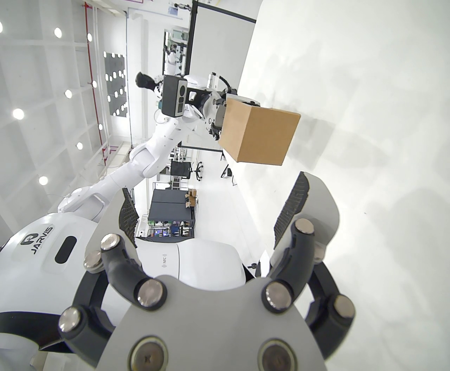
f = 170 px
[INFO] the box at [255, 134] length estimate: 117 millimeters
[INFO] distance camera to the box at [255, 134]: 238 millimeters
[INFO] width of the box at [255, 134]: 79 millimeters
